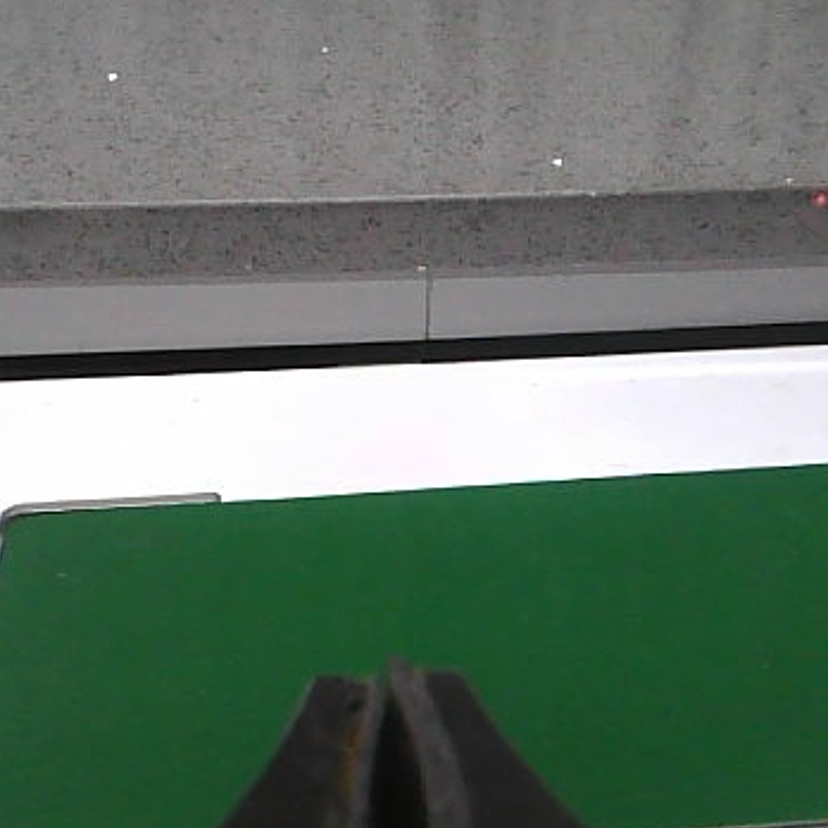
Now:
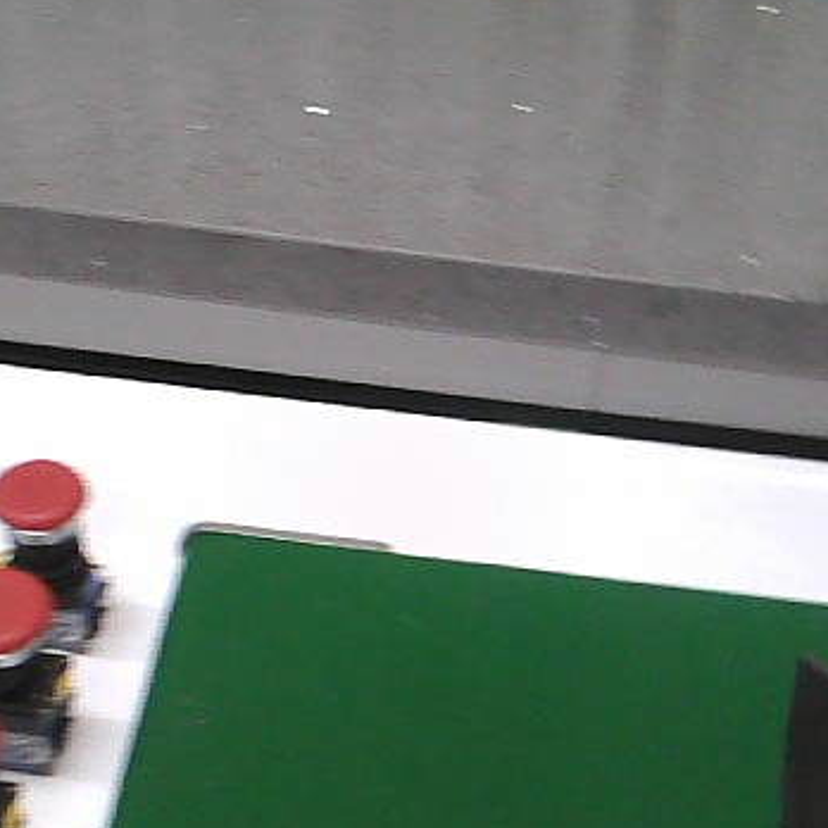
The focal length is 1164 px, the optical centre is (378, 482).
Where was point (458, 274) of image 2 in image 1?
[266, 220]
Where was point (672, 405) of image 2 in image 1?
[509, 324]
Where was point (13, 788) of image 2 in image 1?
out of view
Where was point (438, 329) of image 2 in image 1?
[259, 281]
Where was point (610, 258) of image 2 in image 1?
[418, 181]
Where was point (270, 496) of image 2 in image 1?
[107, 477]
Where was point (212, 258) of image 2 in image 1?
[8, 239]
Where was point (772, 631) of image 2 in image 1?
[614, 521]
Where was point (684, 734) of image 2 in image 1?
[534, 635]
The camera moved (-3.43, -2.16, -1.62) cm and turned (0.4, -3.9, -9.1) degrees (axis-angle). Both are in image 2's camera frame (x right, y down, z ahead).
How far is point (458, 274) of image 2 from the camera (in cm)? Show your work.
Same point in image 1: (266, 220)
Lens distortion: small
Corrected for the turn = (266, 220) rotated by (-0.4, 3.9, 9.1) degrees = (387, 221)
Parallax in x = 387 − 458 = -71 px
Pixels from centre = 387 − 378 = 9 px
Depth = (focal length × move right − pixels from centre × move ahead) ÷ parallax = (1164 × (-3.43) − 9 × (-1.62)) ÷ (-71) = (-3992.52 − (-14.58)) ÷ (-71) = -3977.94 ÷ (-71) = 56.0 cm
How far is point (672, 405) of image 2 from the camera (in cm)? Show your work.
Same point in image 1: (509, 324)
Lens distortion: small
Corrected for the turn = (509, 324) rotated by (-0.4, 3.9, 9.1) degrees = (613, 360)
Parallax in x = 613 − 672 = -59 px
Pixels from centre = 613 − 378 = 235 px
Depth = (focal length × move right − pixels from centre × move ahead) ÷ parallax = (1164 × (-3.43) − 235 × (-1.62)) ÷ (-59) = (-3992.52 − (-380.7)) ÷ (-59) = -3611.82 ÷ (-59) = 61.2 cm
